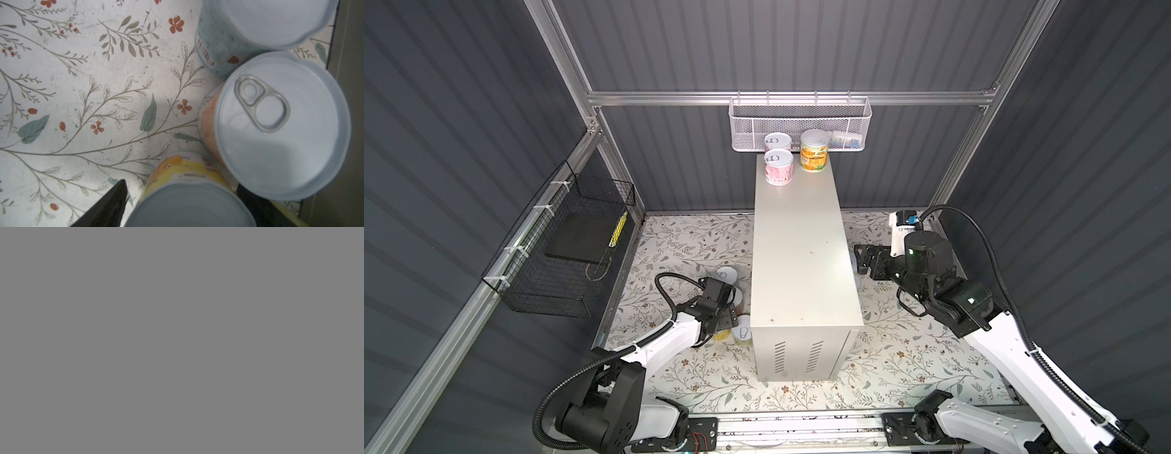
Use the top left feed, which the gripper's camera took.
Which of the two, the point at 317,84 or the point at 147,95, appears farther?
the point at 147,95

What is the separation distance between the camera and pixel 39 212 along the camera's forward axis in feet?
0.395

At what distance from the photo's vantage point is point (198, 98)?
0.425 feet

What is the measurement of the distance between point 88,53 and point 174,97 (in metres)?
0.093

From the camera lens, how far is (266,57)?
0.071 meters

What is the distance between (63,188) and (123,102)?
0.095m

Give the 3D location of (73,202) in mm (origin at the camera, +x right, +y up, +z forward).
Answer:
(-103, -80, 122)

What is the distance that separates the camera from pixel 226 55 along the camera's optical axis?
95 mm

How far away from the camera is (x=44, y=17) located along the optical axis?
0.410 ft

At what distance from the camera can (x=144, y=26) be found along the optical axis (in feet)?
0.423

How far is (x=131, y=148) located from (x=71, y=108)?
6.9 cm

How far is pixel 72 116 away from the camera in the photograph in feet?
0.406

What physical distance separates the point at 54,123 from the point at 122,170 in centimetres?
7.7

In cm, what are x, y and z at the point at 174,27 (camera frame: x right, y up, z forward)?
(-0.8, 8.2, 13.0)

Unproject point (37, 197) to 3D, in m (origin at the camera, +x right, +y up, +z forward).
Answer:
(-0.137, -0.074, 0.121)

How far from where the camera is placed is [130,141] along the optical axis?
125mm

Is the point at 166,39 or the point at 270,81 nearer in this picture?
the point at 270,81

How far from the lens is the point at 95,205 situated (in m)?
0.069

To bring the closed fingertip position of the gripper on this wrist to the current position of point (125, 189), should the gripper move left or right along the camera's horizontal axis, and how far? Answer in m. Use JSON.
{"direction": "left", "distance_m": 0.041}

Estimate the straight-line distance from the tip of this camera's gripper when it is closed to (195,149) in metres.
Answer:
0.040

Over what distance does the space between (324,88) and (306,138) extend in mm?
28

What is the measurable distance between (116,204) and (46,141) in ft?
0.336

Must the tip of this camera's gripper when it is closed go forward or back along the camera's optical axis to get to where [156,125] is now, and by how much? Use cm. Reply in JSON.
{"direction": "forward", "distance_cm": 3.3}

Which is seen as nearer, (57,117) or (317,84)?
(317,84)

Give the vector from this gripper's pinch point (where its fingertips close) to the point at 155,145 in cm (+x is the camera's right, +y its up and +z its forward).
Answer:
(-2.6, 2.1, 3.2)
